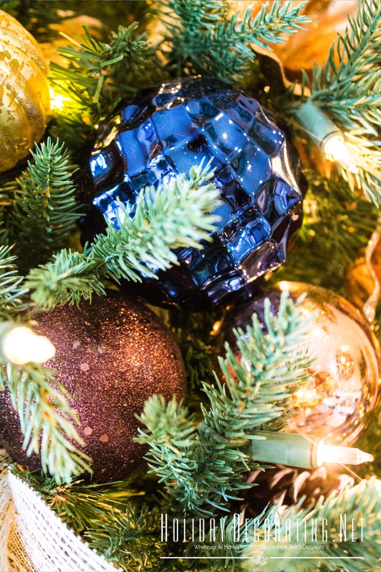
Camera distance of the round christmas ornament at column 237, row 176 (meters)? 0.209 m
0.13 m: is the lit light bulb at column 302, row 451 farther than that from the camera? yes
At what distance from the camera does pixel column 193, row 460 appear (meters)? 0.191 m
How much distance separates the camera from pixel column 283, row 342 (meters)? 0.164 m
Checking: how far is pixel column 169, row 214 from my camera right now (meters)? 0.166 m
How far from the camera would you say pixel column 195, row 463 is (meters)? 0.189 m
